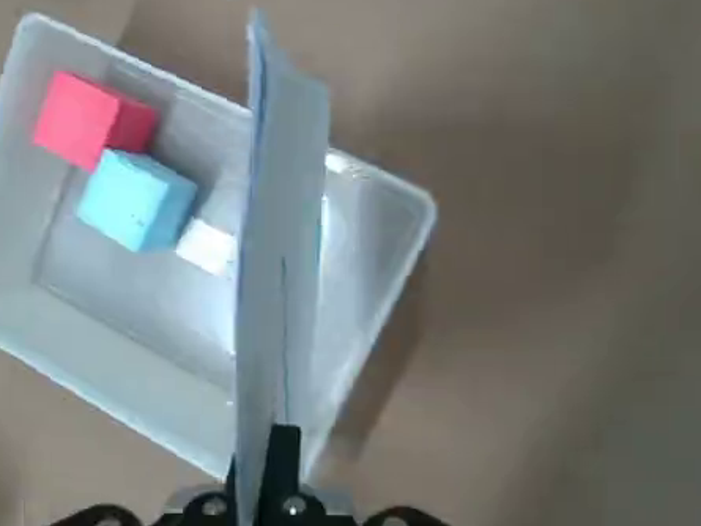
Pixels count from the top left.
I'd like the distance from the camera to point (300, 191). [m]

0.173 meters

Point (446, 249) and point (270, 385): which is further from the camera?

Point (446, 249)

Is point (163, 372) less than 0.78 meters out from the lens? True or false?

True

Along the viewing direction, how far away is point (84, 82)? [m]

0.454 meters

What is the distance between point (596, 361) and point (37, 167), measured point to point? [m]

0.472 meters

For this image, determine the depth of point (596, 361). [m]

0.469 meters

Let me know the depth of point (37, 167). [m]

0.492 meters

